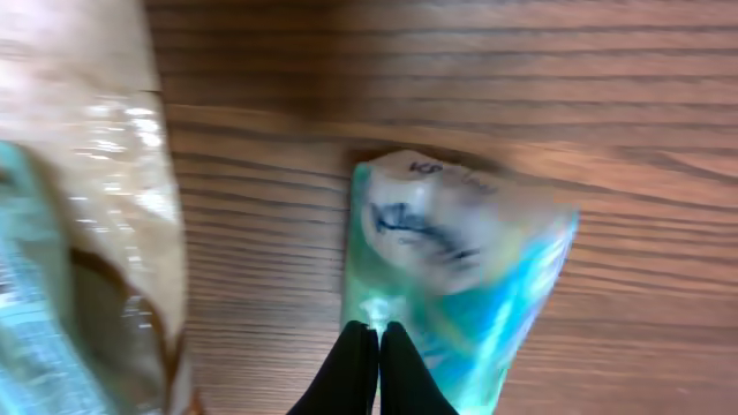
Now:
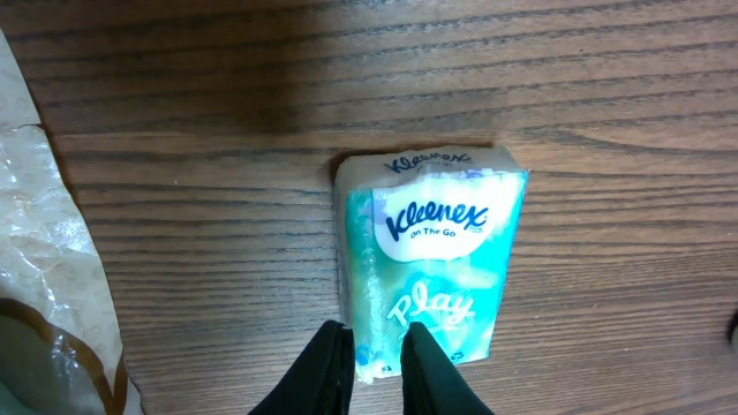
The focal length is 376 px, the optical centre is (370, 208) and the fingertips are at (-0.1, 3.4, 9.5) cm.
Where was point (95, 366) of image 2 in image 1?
[160, 329]
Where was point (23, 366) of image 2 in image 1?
[102, 318]
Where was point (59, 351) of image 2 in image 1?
[133, 310]
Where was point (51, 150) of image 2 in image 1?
[163, 117]
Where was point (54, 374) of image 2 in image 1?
[126, 331]
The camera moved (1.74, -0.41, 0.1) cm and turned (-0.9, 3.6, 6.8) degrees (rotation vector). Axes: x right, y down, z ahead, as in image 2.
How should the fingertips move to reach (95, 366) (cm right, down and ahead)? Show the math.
In image 1: (160, 329)
Lens distortion: small
Without the rotation = (160, 329) rotated by (0.9, -3.6, -6.8) degrees = (145, 353)
Disparity in x = 145 − 95 = 50 px
Pixels from centre = 145 − 370 = -225 px
Depth = (focal length × move right − pixels from centre × move ahead) / disparity = (376 × 1.74 − (-225) × 0.1) / 50 = (654.24 − (-22.5)) / 50 = 676.74 / 50 = 13.5 cm
Right of the camera = (x − centre x) × depth / focal length = (95 − 370) × 13.5 / 376 = -9.9 cm
Down from the camera = (y − centre y) × depth / focal length = (366 − 208) × 13.5 / 376 = 5.7 cm
Offset = (right, down, depth) − fingertips = (-9.9, 5.7, 13.5) − (-0.1, 3.4, 9.5) = (-9.8, 2.3, 4.0) cm
Would closing now pinch that exact spot? no
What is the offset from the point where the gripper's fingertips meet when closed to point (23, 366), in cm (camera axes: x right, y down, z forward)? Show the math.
In image 1: (102, 318)
Lens distortion: small
Without the rotation = (102, 318) rotated by (0.9, -3.6, -6.8) degrees = (82, 350)
Disparity in x = 82 − 23 = 59 px
Pixels from centre = 82 − 370 = -288 px
Depth = (focal length × move right − pixels from centre × move ahead) / disparity = (376 × 1.74 − (-288) × 0.1) / 59 = (654.24 − (-28.8)) / 59 = 683.04 / 59 = 11.6 cm
Right of the camera = (x − centre x) × depth / focal length = (23 − 370) × 11.6 / 376 = -10.7 cm
Down from the camera = (y − centre y) × depth / focal length = (366 − 208) × 11.6 / 376 = 4.9 cm
Offset = (right, down, depth) − fingertips = (-10.7, 4.9, 11.6) − (-0.1, 3.4, 9.5) = (-10.6, 1.5, 2.1) cm
Would closing now pinch that exact spot? no
